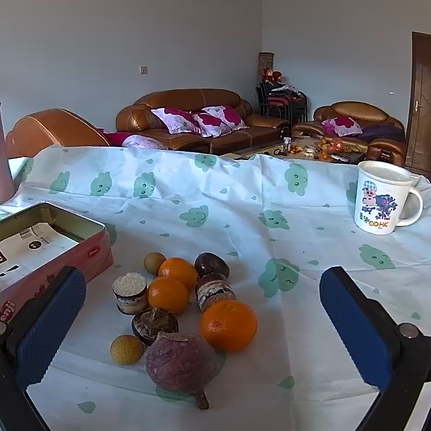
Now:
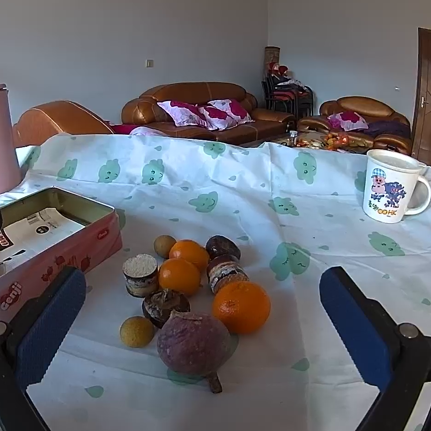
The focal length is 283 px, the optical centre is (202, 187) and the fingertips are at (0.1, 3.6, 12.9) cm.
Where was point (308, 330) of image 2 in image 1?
[295, 348]
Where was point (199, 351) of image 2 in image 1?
[185, 372]
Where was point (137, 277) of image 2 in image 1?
[127, 296]
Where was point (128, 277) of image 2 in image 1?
[118, 295]
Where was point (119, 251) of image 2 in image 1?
[110, 267]
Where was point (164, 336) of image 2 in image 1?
[152, 356]
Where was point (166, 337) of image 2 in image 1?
[154, 357]
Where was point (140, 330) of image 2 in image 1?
[130, 348]
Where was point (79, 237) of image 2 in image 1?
[70, 254]
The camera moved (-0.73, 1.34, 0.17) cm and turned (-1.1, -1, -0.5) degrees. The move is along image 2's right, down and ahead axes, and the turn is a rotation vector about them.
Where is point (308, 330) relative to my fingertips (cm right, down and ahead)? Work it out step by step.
Match in image 1: (295, 348)
Lens distortion: too large to triangulate
Depth by eye ~ 20.5 cm
Right of the camera ~ 9.0 cm
Down from the camera ~ 12.2 cm
Offset = (right, down, depth) - fingertips = (9.0, 12.2, 20.5) - (0.1, 3.6, 12.9) = (8.9, 8.6, 7.6) cm
Is that point where the fingertips would close? no
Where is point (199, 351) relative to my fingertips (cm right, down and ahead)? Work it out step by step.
Match in image 1: (185, 372)
Lens distortion: too large to triangulate
Depth by eye ~ 15.3 cm
Right of the camera ~ -0.2 cm
Down from the camera ~ 10.1 cm
Offset = (right, down, depth) - fingertips = (-0.2, 10.1, 15.3) - (0.1, 3.6, 12.9) = (-0.3, 6.5, 2.4) cm
Is that point where the fingertips would close? no
